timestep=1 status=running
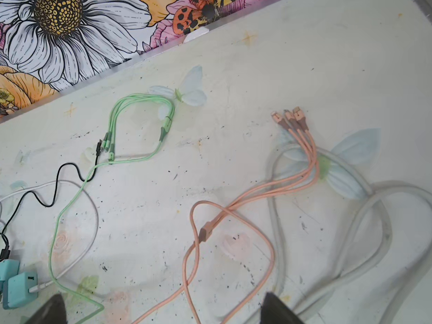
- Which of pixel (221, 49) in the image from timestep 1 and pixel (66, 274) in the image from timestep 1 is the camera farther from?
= pixel (221, 49) in the image from timestep 1
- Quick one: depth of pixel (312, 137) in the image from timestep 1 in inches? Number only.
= 12.8
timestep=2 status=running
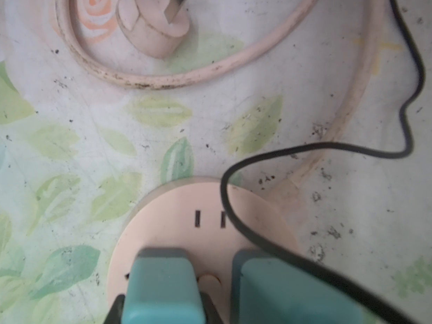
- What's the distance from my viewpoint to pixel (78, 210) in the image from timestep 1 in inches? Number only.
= 14.0
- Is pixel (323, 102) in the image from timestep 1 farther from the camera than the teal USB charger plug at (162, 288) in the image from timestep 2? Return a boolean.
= True
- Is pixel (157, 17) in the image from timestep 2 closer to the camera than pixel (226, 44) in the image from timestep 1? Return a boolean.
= True
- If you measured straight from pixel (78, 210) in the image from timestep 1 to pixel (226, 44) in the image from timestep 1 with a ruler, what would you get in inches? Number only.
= 14.7
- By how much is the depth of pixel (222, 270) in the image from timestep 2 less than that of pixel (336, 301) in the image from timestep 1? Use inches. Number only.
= 5.6
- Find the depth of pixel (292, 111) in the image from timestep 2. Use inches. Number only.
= 6.2
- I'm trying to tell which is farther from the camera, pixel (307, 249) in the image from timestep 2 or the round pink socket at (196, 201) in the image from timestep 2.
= pixel (307, 249) in the image from timestep 2
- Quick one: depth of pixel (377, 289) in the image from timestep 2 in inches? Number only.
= 6.9
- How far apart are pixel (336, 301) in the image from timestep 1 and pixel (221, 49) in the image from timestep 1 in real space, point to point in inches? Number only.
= 14.7
